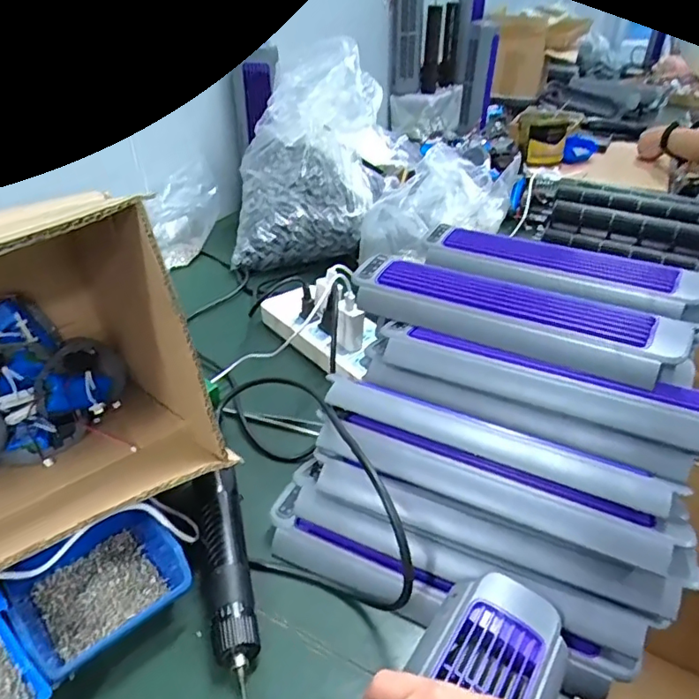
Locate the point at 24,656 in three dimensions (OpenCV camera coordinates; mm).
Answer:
(-206, 194, 347)

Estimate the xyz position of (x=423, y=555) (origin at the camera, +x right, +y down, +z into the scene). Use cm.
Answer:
(5.8, 16.1, 42.7)

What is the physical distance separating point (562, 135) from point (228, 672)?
1.274m

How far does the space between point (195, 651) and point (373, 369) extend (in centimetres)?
27.6

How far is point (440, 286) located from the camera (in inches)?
20.09

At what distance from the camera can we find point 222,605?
1.328ft

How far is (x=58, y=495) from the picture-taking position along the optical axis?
1.542 ft

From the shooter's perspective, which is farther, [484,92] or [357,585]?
[484,92]

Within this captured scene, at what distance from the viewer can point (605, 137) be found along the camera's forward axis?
139.0 centimetres

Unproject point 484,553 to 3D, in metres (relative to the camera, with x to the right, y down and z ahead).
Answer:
(0.103, 0.155, 0.416)

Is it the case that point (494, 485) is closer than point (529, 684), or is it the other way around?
point (529, 684)

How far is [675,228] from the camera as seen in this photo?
0.746 metres

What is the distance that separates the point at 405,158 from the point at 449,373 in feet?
2.771

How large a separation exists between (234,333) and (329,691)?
1.665 feet

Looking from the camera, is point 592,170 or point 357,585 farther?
point 592,170

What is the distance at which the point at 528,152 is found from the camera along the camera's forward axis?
51.46 inches

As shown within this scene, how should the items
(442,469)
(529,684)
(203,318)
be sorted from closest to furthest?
(529,684) → (442,469) → (203,318)

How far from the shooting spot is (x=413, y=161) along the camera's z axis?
1.190 meters

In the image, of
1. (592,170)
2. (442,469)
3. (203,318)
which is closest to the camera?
(442,469)

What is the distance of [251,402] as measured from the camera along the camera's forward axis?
0.699 meters

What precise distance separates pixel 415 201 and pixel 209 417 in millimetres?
653

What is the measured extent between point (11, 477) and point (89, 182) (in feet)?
1.862

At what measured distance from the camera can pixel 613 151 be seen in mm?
1358
